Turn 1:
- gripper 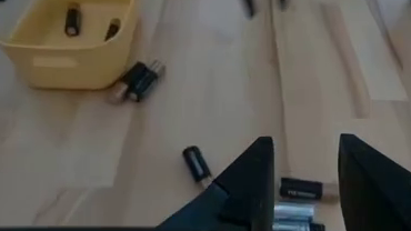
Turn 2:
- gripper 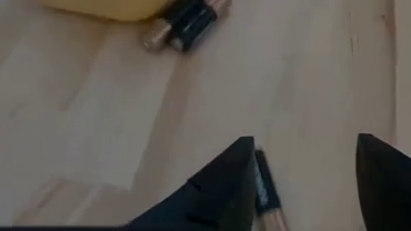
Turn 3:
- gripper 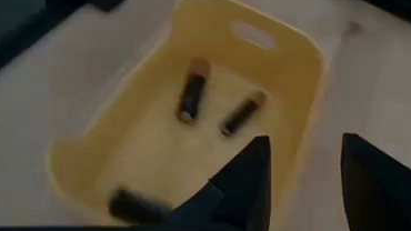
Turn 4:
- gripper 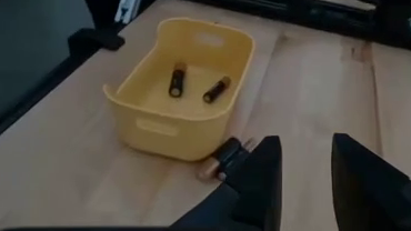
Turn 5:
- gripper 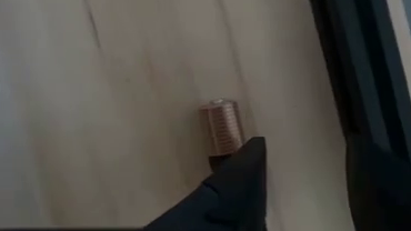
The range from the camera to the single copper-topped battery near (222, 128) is 12.4 cm.
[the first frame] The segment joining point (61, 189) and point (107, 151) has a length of 4.2 cm.
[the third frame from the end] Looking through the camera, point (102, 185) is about 21.1 cm away.
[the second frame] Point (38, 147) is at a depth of 20.2 cm.
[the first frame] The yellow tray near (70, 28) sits 40.5 cm from the camera.
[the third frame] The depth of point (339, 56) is 29.6 cm.
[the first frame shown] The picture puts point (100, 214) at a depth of 27.6 cm.
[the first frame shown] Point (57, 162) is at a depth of 30.4 cm.
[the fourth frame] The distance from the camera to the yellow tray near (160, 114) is 27.9 cm.
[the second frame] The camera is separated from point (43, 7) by 23.9 cm.
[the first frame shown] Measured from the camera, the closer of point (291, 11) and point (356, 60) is point (356, 60).
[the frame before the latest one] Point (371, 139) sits 34.9 cm from the camera.
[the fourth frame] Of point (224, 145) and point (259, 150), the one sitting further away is point (224, 145).
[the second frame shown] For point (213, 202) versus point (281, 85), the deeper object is point (281, 85).
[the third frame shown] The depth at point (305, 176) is 23.0 cm.
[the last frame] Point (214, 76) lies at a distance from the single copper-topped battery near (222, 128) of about 1.9 cm.
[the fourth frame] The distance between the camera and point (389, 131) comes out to 35.9 cm.
